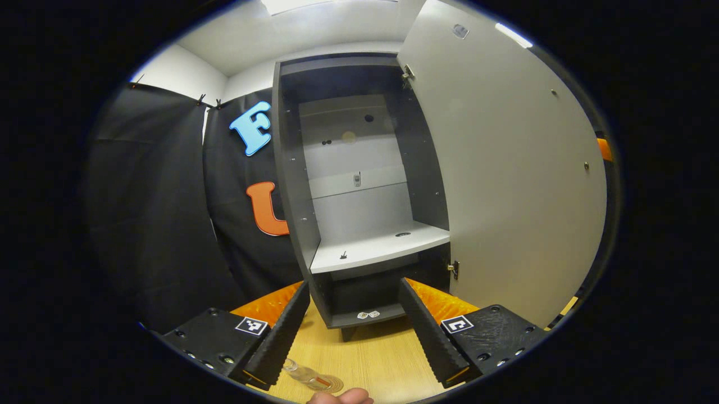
Query: Say how far the point at <380, 283> is from the point at <387, 191>.
1) 4.4 inches
2) 14.4 inches
3) 8.0 inches
4) 2.5 inches
Result: 2
Query: Say how far the point at <454, 255> is from the point at <212, 189>.
1) 24.4 inches
2) 41.4 inches
Result: 2
Query: Say how far the point at <499, 141> is from the point at <394, 106>.
1) 18.2 inches
2) 38.1 inches
Result: 1
Query: How far does the camera sit from the point at <499, 141>?
1) 7.5 inches
2) 11.6 inches
Result: 1
Query: distance camera the point at <380, 283>
1) 21.6 inches
2) 15.4 inches
3) 11.0 inches
4) 7.9 inches
Result: 1
Query: How far into the scene is the point at <394, 106>, counting from the camera?
1) 14.4 inches
2) 21.4 inches
3) 31.7 inches
4) 47.0 inches
Result: 2
Query: So how far away from us is the point at <454, 255> in this picture?
1) 10.0 inches
2) 14.6 inches
3) 6.9 inches
Result: 2
Query: I'd like the distance from the camera to the point at <387, 191>.
1) 117.2 inches
2) 53.6 inches
3) 24.5 inches
Result: 3
